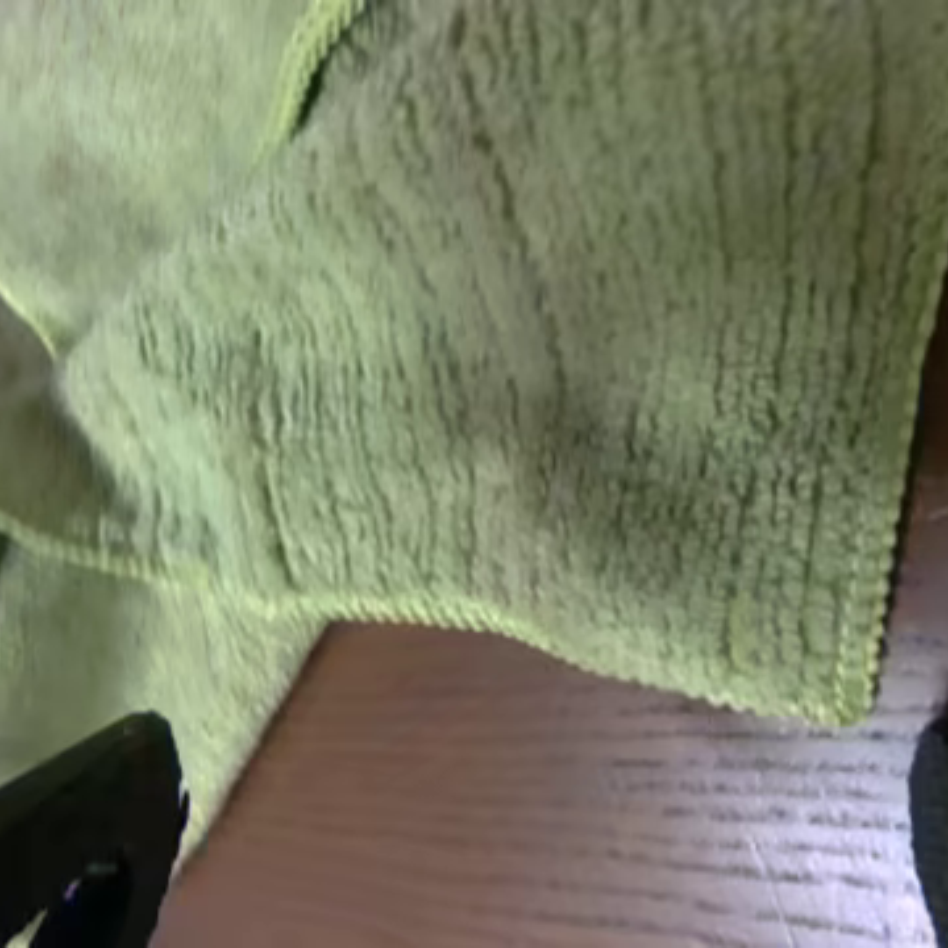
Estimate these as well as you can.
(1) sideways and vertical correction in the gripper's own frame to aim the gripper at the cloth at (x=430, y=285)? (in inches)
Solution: Move 0.6 in to the left and 1.8 in up.
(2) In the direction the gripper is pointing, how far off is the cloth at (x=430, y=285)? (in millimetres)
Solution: 39 mm forward.
